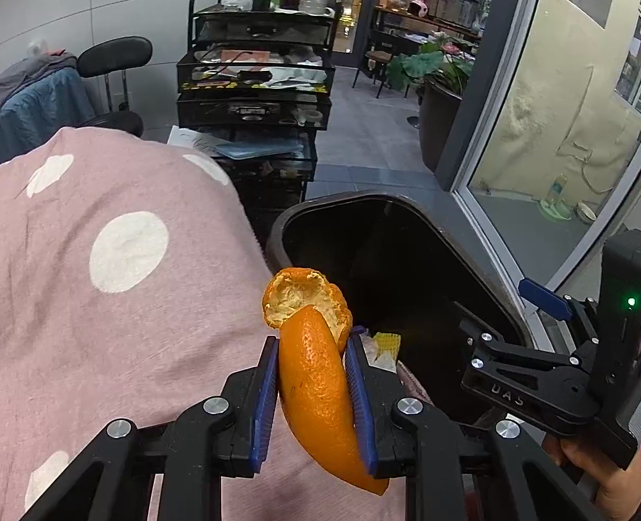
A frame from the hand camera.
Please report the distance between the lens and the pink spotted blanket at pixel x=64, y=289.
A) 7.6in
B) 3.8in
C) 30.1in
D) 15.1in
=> A) 7.6in
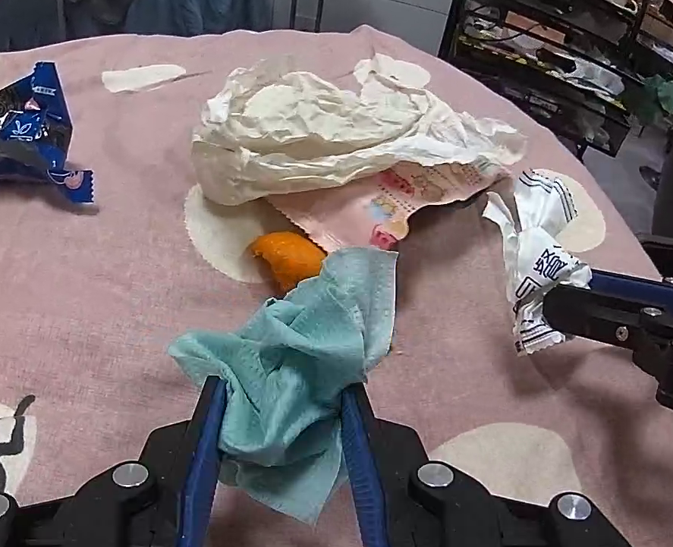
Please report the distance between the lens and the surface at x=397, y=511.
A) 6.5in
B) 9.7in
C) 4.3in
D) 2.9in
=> D) 2.9in
